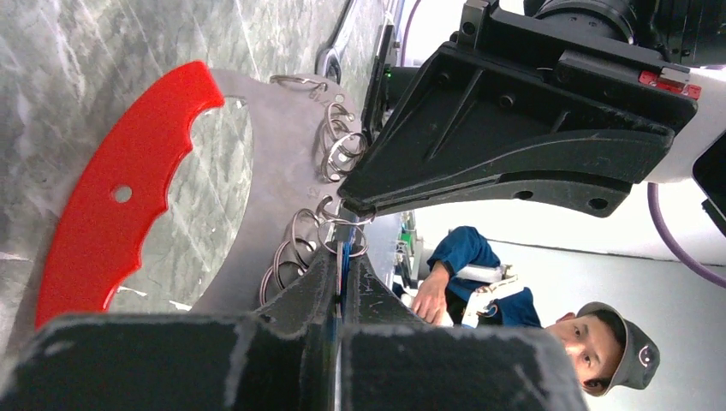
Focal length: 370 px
The z-distance from the camera to the red tag at (120, 197) is 5.3 inches.
From the camera's viewpoint, the closer of pixel (494, 119) and pixel (43, 93) is pixel (43, 93).
In camera coordinates, pixel (646, 362) has a depth of 36.6 inches.
Along the camera's viewing axis, pixel (608, 18) is 6.7 inches out.
Straight-line distance, the red tag at (120, 197) to pixel (646, 362): 47.4 inches.
Measured in 3D, the distance from pixel (521, 37) to pixel (494, 119) is 1.4 inches.
Seen from the camera, pixel (521, 37) lies at a depth of 6.1 inches.
The scene depth at pixel (69, 261) is 4.8 inches.
